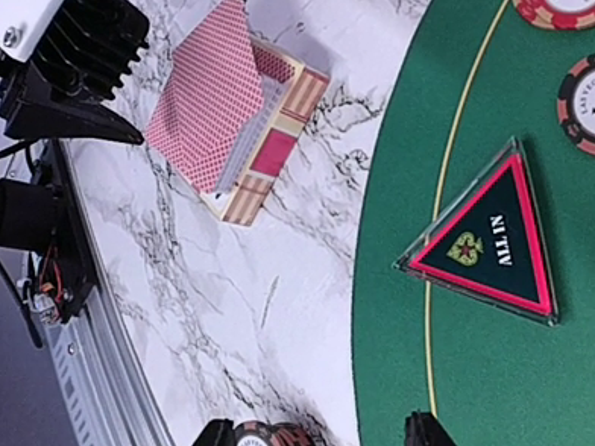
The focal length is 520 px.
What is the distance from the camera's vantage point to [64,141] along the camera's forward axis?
496mm

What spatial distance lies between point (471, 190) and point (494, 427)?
0.091 meters

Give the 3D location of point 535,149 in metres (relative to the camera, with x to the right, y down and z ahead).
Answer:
(0.089, -0.026, 0.180)

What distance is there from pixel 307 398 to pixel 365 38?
0.177 m

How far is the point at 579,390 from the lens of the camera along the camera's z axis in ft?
0.513

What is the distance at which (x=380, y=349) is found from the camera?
0.214 m

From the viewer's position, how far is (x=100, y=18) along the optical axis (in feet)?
0.472

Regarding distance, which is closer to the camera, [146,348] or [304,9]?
[304,9]

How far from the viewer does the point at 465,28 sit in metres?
0.206

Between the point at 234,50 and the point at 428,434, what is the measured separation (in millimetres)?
220

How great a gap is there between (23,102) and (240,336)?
0.160 meters

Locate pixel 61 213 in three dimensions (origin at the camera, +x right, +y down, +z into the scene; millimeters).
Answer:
(-212, -6, 438)

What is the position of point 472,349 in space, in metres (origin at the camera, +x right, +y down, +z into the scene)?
(0.066, 0.049, 0.187)

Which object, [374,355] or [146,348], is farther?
[146,348]

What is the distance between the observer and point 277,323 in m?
0.259

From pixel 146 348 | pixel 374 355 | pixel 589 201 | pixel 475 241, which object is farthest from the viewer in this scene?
pixel 146 348

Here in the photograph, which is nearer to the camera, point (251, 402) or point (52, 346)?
point (251, 402)

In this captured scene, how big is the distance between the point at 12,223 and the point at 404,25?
14.11 inches

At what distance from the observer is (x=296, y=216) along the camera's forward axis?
26.1 cm

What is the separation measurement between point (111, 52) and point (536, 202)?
0.154 metres

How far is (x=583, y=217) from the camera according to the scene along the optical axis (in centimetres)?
16.5

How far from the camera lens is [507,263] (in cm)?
17.8

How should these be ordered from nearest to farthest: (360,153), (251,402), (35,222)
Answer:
(360,153)
(251,402)
(35,222)
